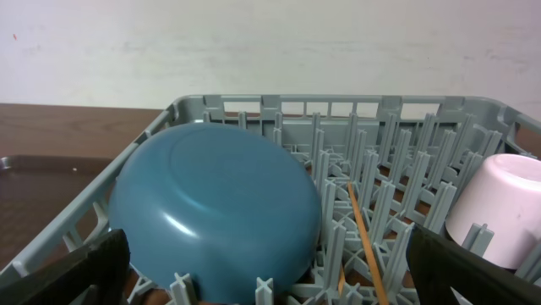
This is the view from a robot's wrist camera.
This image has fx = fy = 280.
Prompt: Where does the chopstick at (374, 270) sit, left or right, with respect to the gripper?
Response: right

Prompt: What distance along the pointing axis separates the jaws from the chopstick at (374, 270)? I need it in cm. Number only.
Response: 11.3

